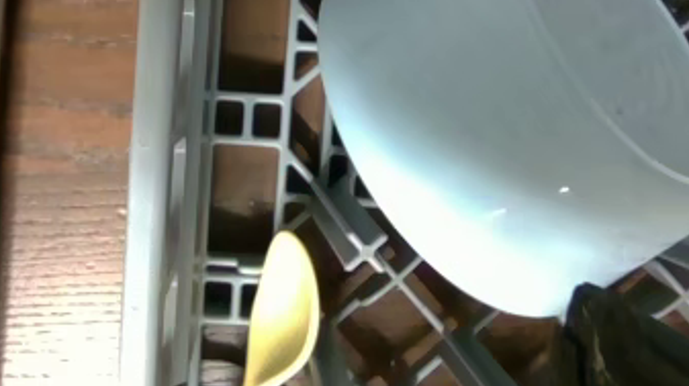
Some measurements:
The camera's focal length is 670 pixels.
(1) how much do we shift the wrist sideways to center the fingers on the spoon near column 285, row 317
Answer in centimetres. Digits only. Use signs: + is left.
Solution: -0.9
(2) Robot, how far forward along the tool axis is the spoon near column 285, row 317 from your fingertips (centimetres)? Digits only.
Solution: 10.5
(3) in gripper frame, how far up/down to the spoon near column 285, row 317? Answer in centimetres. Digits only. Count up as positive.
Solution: -9.0
